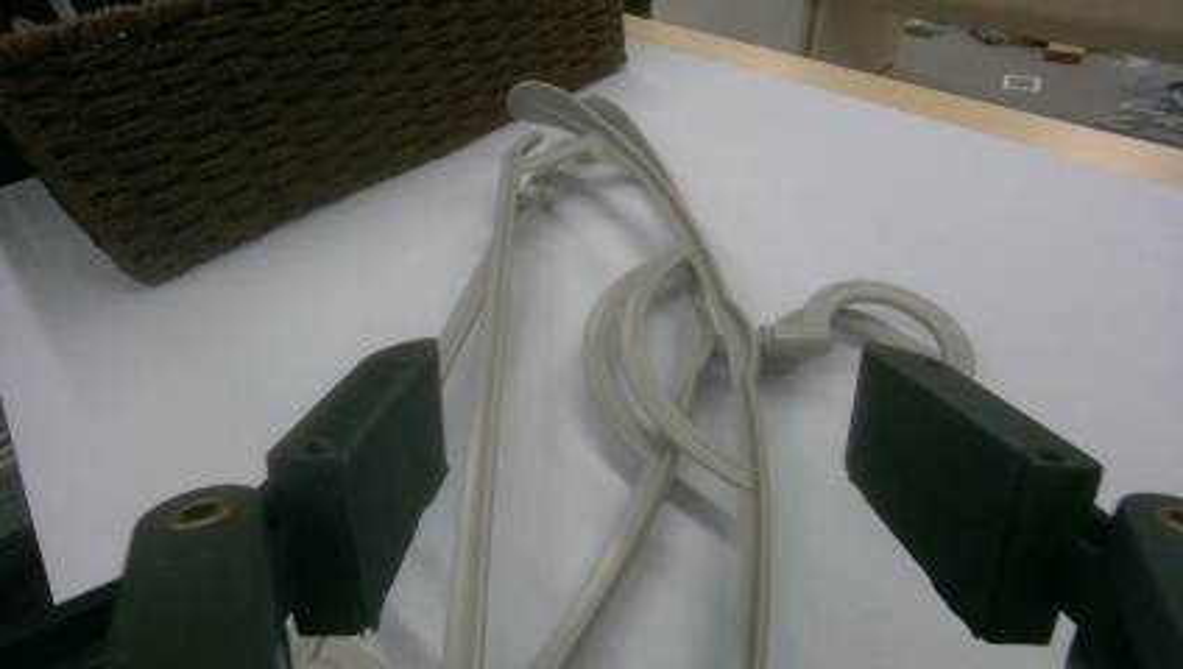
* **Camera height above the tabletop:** 7.4in
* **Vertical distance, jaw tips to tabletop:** 4.1in
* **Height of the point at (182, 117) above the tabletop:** 2.9in
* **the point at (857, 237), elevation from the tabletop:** 0.0in
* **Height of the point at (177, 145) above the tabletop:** 2.4in
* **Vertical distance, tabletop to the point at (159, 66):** 3.8in
